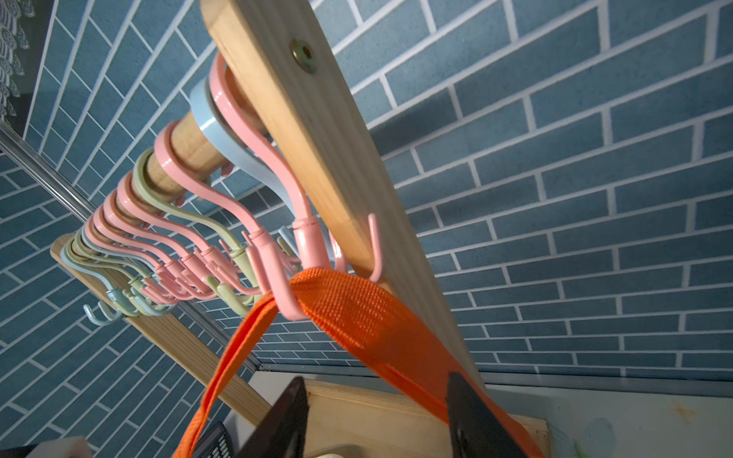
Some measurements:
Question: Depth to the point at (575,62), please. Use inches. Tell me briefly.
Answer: It's about 9.3 in away.

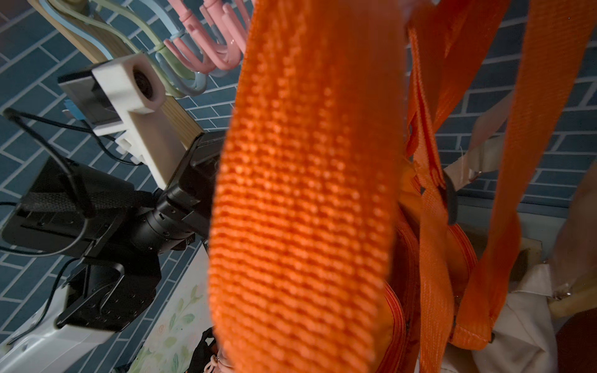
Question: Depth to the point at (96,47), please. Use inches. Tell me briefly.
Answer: It's about 10.4 in away.

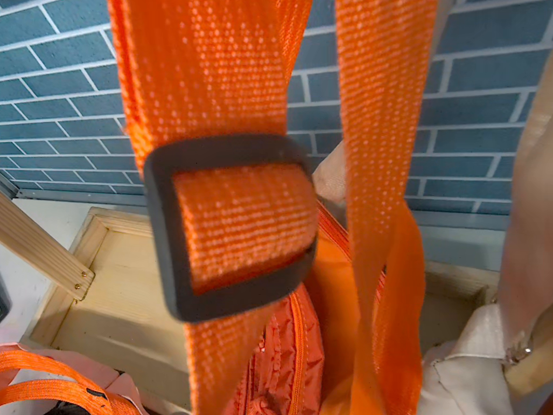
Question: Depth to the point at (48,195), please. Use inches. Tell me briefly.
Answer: It's about 27.4 in away.

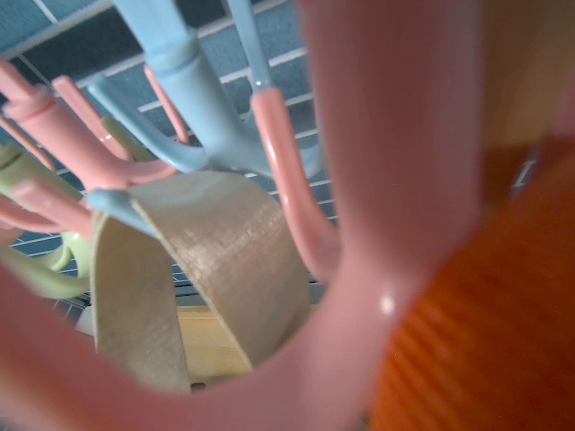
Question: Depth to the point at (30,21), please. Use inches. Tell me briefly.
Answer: It's about 8.3 in away.

